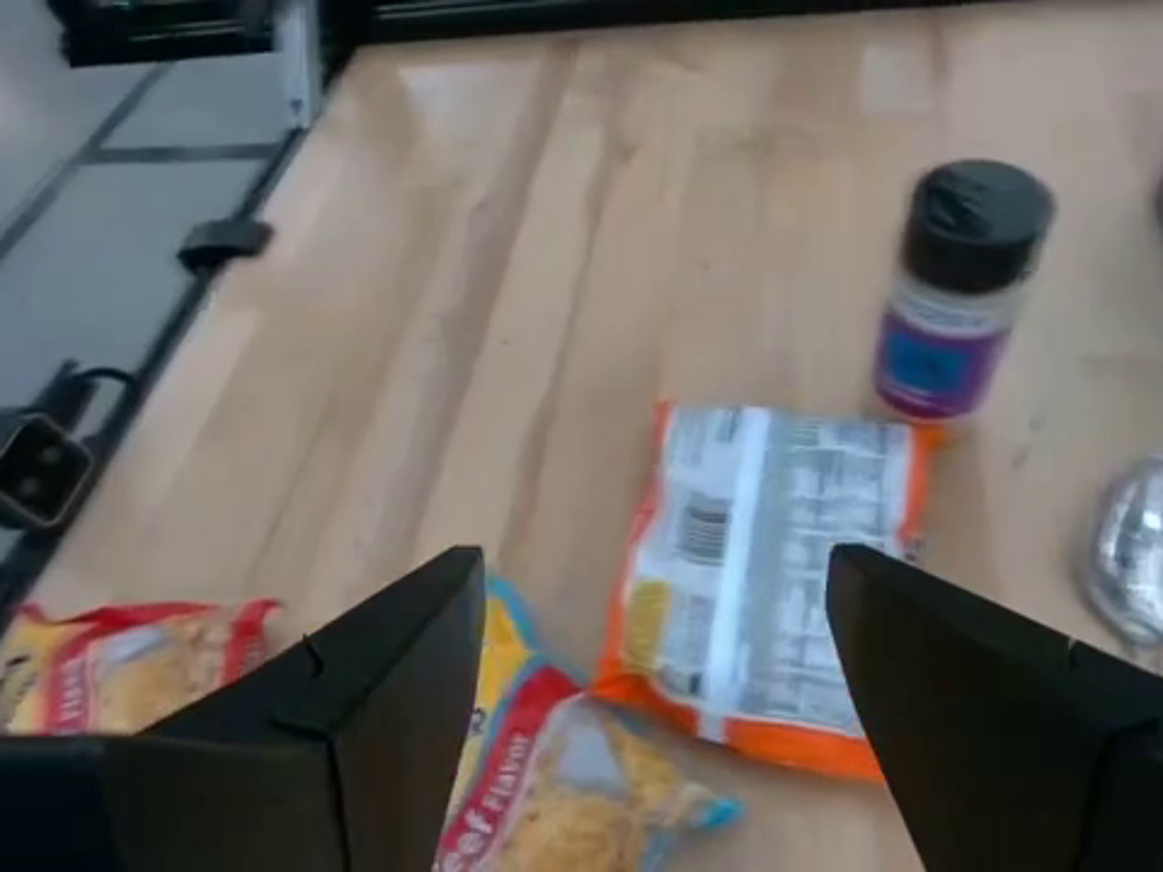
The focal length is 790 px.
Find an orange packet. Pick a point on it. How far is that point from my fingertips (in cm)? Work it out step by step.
Where the fingertips would meet: pixel (654, 574), depth ≈ 10.9 cm
Orange packet: pixel (771, 594), depth ≈ 26.5 cm
Ahead = object depth - fingertip depth = 26.5 - 10.9 = 15.6 cm
Right of the fingertips ≈ 5.5 cm
Down from the fingertips ≈ 3.3 cm
Total distance = √(ahead² + right² + down²) = √(15.6² + 5.5² + 3.3²) = 16.9 cm
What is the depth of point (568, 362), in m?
0.389
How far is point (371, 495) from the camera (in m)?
0.360
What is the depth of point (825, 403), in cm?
35.0
